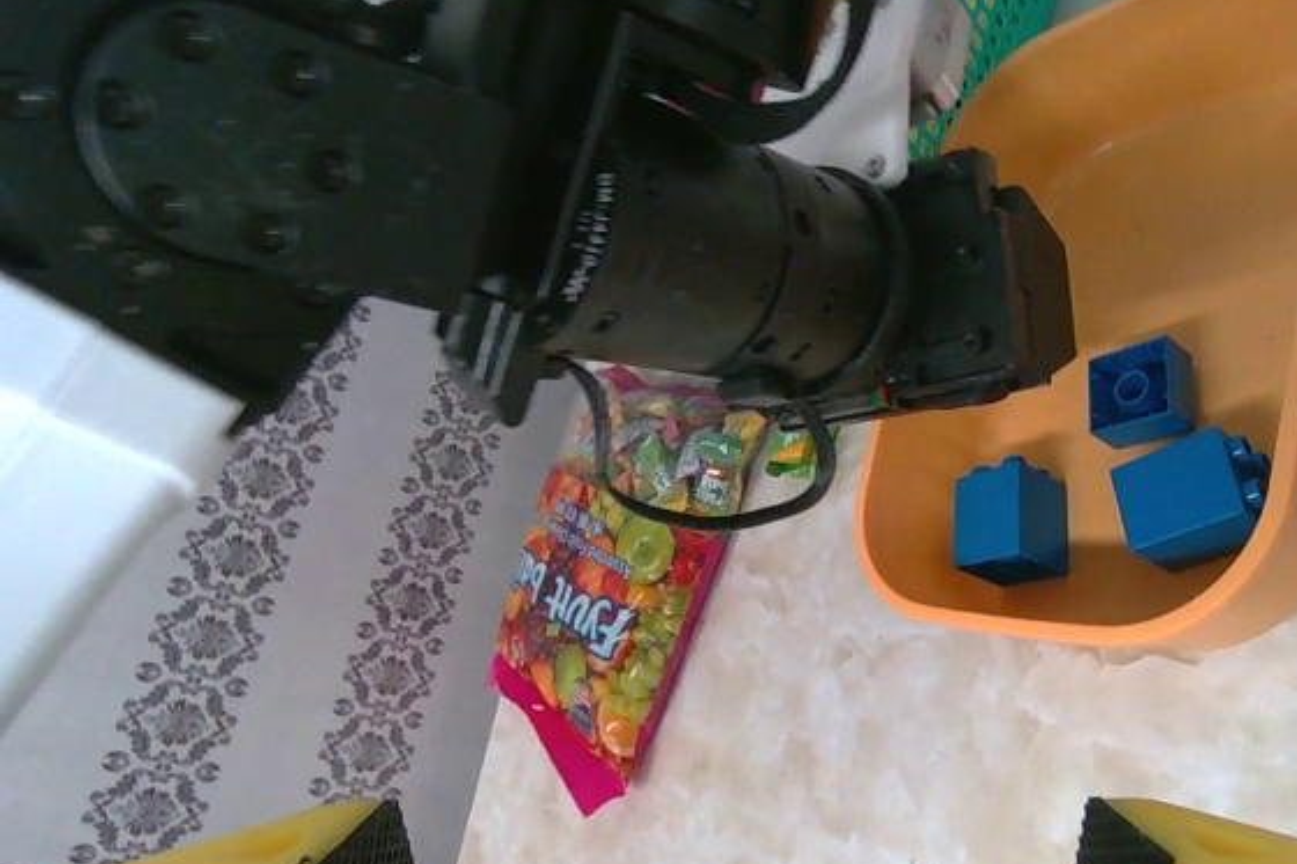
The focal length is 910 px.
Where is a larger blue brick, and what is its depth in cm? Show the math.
Location: (1191, 496)
Edges: (1178, 441), (1215, 554)
Apparent size = √((1215 - 1178)² + (554 - 441)²) = 119 px
Physical size ≈ 3.8 cm
Distance = focal length × physical size / apparent size = 910 × 3.8 / 119 = 29.1 cm
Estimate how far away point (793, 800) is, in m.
0.434
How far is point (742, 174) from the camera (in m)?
0.187
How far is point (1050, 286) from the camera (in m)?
0.261
